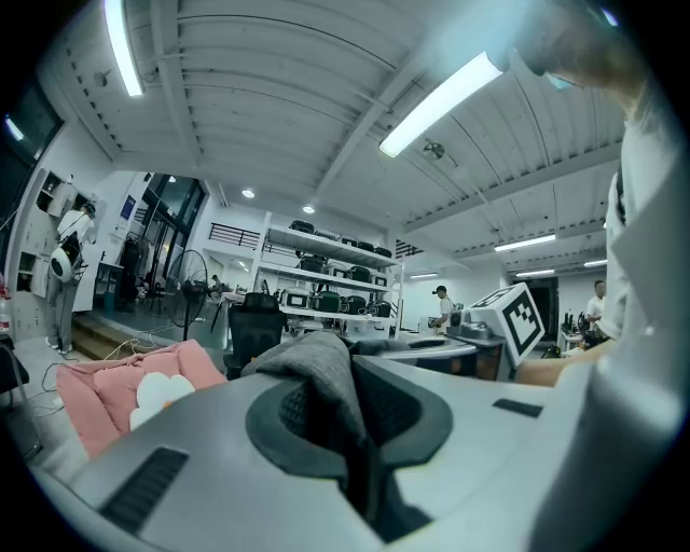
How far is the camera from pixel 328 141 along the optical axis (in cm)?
159.5

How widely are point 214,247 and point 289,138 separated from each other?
718.8 cm

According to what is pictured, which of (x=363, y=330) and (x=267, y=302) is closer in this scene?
(x=267, y=302)

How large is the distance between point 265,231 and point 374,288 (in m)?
1.527

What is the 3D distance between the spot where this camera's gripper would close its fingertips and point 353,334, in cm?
256.9

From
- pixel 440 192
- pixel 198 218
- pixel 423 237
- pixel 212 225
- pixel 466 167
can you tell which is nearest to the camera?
pixel 466 167

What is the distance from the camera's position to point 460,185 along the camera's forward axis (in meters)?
1.881

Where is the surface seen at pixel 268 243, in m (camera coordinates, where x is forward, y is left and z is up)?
(2.171, 1.071, 0.467)

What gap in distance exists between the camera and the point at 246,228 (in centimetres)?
694.5

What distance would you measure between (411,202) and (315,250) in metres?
1.816

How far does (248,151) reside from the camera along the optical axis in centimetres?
172.0

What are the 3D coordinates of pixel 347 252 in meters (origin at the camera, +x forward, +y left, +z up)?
(2.210, -0.045, 0.317)

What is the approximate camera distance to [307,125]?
138.6cm

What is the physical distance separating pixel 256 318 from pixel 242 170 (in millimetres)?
2189

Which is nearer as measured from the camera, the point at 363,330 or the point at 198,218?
the point at 363,330

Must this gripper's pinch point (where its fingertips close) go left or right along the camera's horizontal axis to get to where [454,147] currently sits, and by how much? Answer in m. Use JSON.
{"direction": "right", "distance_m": 1.211}

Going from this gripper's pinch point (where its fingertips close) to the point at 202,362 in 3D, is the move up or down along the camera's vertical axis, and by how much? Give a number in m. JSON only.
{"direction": "down", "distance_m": 0.340}

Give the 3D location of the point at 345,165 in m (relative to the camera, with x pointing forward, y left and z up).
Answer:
(1.973, -0.015, 1.509)

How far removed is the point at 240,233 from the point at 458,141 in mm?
8333

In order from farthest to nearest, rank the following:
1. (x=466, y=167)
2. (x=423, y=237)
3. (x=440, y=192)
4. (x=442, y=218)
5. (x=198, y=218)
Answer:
1. (x=198, y=218)
2. (x=423, y=237)
3. (x=442, y=218)
4. (x=440, y=192)
5. (x=466, y=167)

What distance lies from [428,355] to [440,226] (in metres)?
3.722

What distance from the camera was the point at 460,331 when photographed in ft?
0.567

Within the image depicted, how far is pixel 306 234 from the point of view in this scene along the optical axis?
181.1cm

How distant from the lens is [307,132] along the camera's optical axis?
1.471m

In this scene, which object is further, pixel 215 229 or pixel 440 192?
pixel 215 229

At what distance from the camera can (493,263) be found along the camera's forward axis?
389.6 cm

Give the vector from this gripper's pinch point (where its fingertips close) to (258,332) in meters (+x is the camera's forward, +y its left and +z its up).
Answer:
(1.198, 0.774, -0.452)
